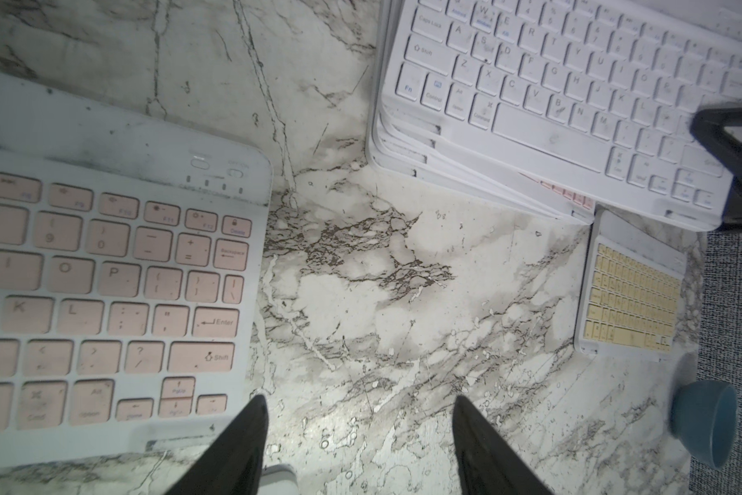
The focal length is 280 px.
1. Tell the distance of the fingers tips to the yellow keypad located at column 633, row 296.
Around 437 mm to the yellow keypad located at column 633, row 296.
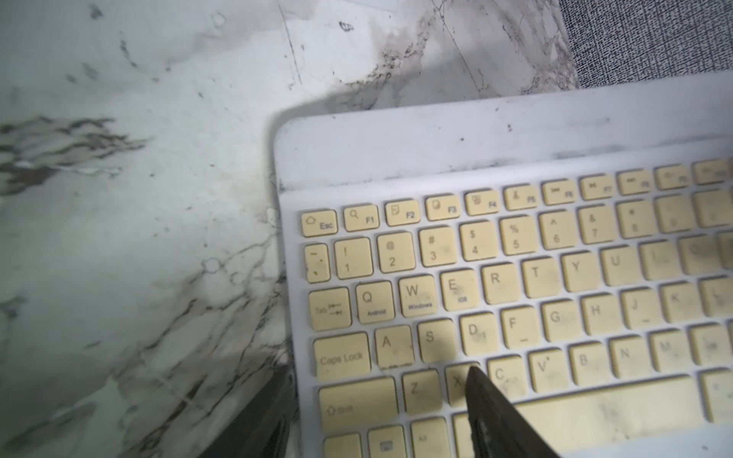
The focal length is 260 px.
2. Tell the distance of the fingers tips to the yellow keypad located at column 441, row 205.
Around 65 mm to the yellow keypad located at column 441, row 205.
